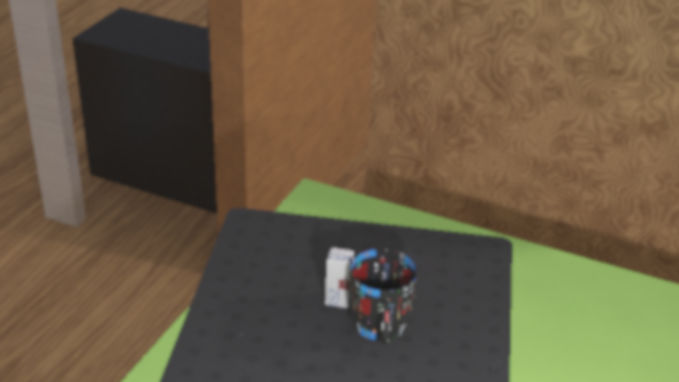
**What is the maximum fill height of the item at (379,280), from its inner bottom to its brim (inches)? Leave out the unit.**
3

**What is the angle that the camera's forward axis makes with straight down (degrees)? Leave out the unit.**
56

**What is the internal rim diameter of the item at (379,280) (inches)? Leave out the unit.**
3

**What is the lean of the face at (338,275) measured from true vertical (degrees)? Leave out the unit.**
0

